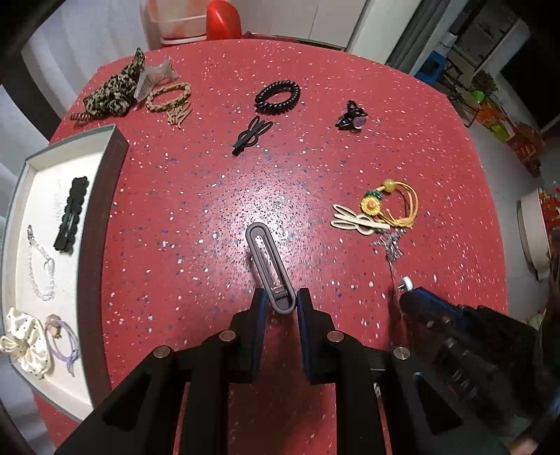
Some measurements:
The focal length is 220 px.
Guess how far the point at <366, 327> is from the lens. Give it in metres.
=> 0.165 m
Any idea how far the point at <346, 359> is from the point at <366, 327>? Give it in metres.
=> 0.116 m
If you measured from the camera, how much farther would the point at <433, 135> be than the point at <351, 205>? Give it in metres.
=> 0.055 m
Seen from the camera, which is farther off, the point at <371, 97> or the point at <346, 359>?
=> The point at <371, 97>
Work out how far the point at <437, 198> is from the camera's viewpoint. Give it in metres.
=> 0.212 m
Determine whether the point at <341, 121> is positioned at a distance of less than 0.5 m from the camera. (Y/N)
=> Y
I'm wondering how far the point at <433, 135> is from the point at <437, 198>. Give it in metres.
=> 0.123 m
